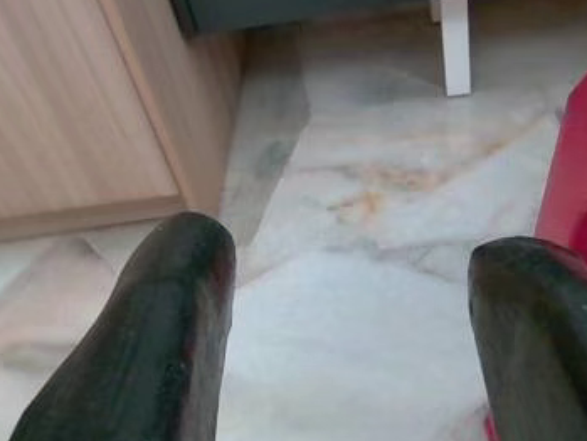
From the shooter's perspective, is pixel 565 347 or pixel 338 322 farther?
pixel 338 322

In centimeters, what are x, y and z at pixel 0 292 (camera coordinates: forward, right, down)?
(96.1, -41.4, 10.1)

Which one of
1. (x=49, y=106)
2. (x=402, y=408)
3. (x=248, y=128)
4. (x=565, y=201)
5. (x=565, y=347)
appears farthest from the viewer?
(x=248, y=128)

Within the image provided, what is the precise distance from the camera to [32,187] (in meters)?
0.90

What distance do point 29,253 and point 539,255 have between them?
1.02m

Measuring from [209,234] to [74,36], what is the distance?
709 mm

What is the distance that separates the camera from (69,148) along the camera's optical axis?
849 mm

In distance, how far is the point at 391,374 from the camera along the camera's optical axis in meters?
0.74

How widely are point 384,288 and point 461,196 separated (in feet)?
0.62

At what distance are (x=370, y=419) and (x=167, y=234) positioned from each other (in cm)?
65.6

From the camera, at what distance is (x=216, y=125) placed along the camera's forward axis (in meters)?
1.02

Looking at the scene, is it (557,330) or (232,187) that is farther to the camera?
(232,187)

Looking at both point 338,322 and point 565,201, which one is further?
point 338,322

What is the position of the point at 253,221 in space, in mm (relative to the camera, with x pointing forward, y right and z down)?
(965, -57, 1)

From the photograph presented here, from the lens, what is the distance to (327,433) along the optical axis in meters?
0.71

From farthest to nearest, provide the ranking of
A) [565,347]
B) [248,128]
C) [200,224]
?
[248,128] > [200,224] > [565,347]

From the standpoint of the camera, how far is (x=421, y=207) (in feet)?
3.01

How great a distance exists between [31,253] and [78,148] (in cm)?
24.4

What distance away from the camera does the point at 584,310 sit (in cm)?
7.2

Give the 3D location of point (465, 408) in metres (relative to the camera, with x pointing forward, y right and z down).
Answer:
(0.695, 0.177, 0.194)

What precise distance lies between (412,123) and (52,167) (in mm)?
534

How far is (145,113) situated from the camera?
2.640 feet

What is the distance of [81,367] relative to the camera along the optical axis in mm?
64
